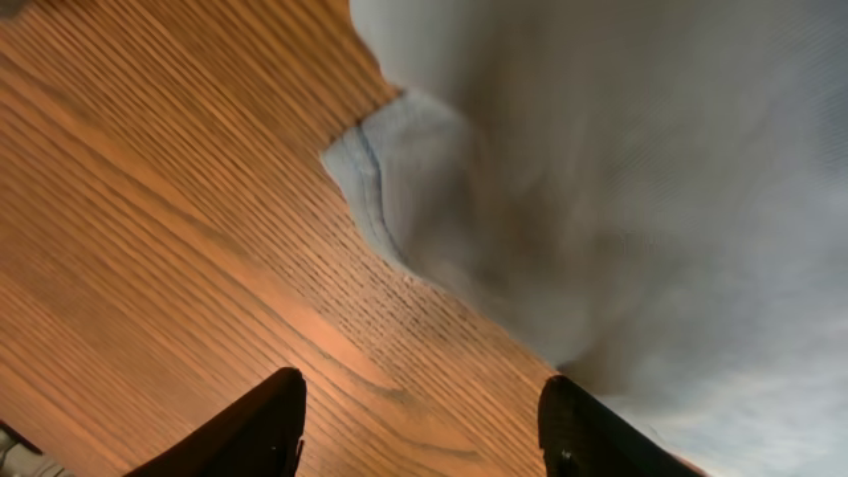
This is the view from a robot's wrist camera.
<question>Measure the sideways offset of the cloth at x=596, y=176 from the jaws.</question>
<answer>Right by 47 mm.</answer>
<question>Give me the range from the camera to the cloth at x=596, y=176.</question>
<answer>114 mm.</answer>
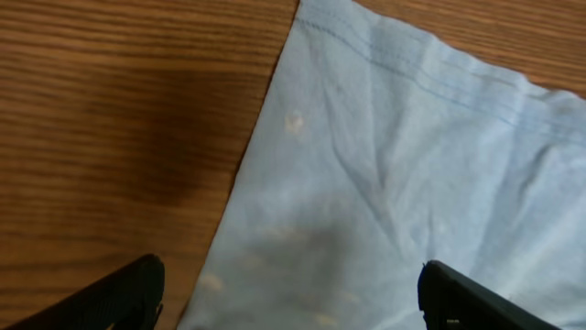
<question>Measure the sideways offset of the cloth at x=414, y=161 from the jaws.</question>
<answer>Right by 62 mm.</answer>
<question>Give me the range from the camera to the cloth.</question>
<answer>150 mm.</answer>
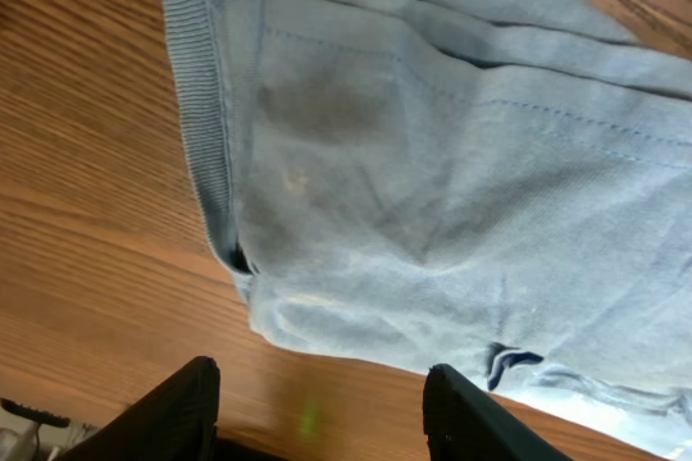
<question>Measure the sideways offset of the cloth at x=460, y=158 from the jaws.</question>
<answer>Right by 49 mm.</answer>
<question>Give me the range from the camera to the cloth at x=460, y=158.</question>
<answer>145 mm.</answer>
